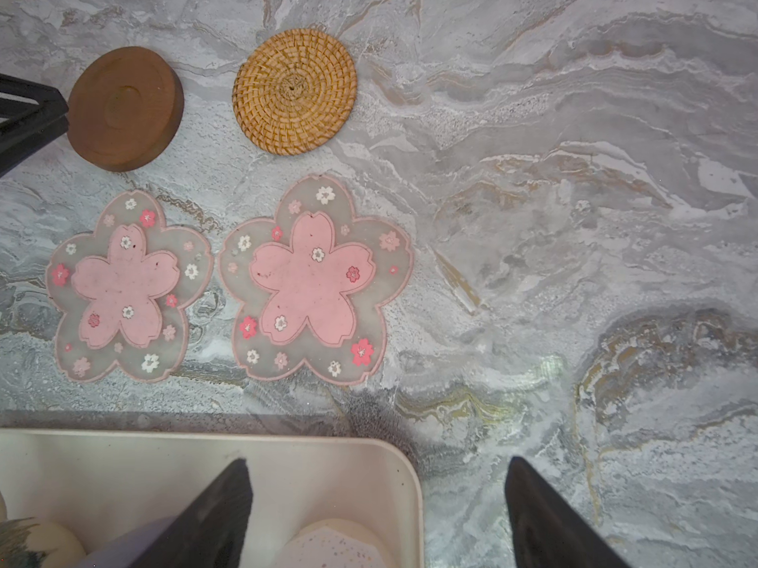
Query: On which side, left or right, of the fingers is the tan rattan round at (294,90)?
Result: left
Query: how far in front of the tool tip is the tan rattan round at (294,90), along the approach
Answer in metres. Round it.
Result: about 0.26 metres
